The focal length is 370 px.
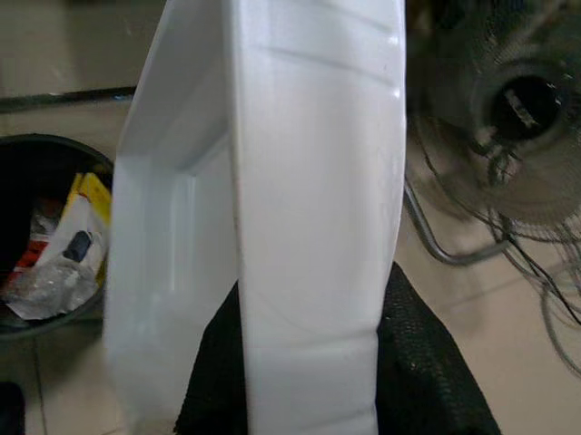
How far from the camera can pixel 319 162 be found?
6.3cm

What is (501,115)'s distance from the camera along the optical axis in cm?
60.2

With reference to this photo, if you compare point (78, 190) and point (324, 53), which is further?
point (78, 190)

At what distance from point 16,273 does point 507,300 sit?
971 mm

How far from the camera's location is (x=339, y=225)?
6.2cm

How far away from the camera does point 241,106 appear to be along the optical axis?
0.061 metres

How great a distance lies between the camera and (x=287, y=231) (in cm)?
6.0

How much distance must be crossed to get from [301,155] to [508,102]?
66.1 centimetres

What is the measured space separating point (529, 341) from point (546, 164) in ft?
1.475

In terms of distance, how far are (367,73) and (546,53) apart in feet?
2.204

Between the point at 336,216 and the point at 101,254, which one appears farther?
the point at 101,254

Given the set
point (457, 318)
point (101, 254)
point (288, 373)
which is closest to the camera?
point (288, 373)

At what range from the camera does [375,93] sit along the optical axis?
0.066m

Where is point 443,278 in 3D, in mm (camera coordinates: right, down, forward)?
(357, 150, 818)

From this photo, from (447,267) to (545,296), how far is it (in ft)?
0.842

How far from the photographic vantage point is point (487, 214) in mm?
785

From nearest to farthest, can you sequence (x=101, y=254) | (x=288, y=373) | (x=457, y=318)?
(x=288, y=373)
(x=101, y=254)
(x=457, y=318)

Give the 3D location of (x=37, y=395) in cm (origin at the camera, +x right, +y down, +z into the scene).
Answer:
(-42.0, 31.1, 61.5)

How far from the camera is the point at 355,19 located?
6.6 cm

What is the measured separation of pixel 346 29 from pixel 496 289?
93.0cm

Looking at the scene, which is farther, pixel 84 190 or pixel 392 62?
pixel 84 190

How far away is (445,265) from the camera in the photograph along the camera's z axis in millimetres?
827

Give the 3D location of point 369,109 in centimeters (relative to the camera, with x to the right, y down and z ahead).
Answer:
(1.5, -1.9, 6.6)
